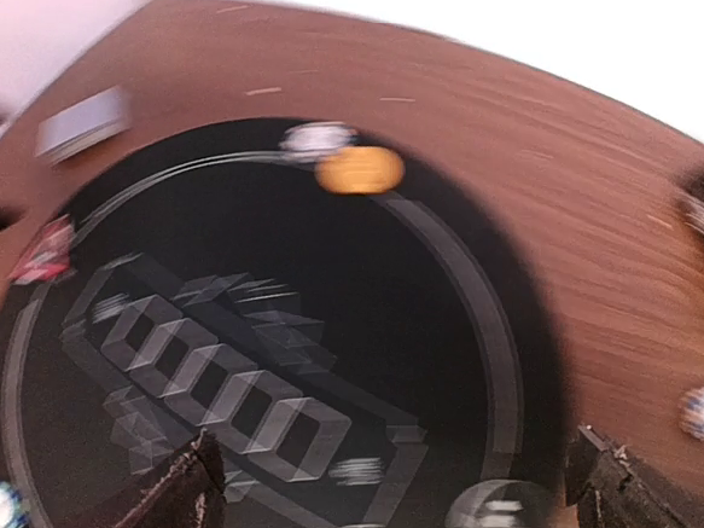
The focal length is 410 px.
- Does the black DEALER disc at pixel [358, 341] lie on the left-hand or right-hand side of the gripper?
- Left
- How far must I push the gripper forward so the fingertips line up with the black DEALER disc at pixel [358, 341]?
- Roughly 15.6 cm
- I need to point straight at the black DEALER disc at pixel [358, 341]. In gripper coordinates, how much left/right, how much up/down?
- Left by 2.5 cm and down by 8.0 cm
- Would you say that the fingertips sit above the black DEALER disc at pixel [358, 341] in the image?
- No
